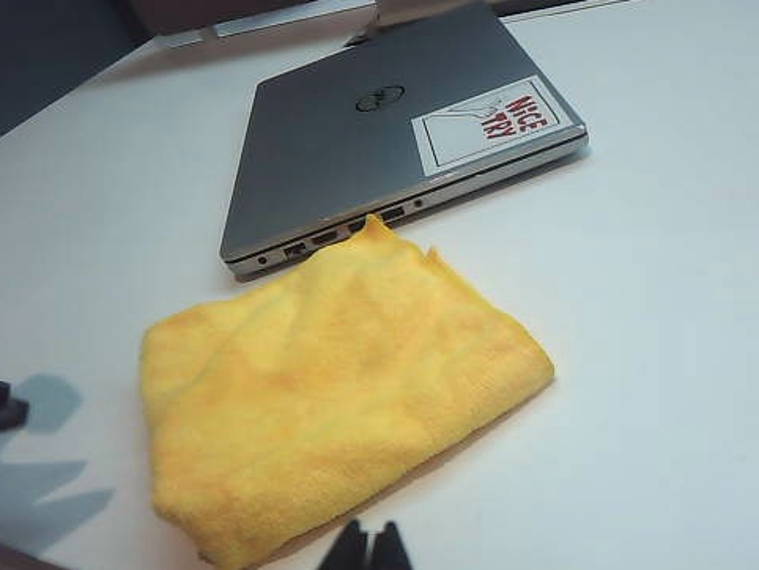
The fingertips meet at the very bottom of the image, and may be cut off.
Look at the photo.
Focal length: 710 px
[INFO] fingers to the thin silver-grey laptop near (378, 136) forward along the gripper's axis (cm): 41
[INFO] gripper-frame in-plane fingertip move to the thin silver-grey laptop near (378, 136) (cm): left 4 / down 10
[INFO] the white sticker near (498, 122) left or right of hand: right
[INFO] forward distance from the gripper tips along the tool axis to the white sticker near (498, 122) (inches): 15
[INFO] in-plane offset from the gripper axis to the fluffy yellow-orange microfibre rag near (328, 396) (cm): left 4 / down 12
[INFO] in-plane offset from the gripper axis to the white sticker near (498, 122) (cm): right 4 / down 7
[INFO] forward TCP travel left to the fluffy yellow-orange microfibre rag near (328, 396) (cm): 16
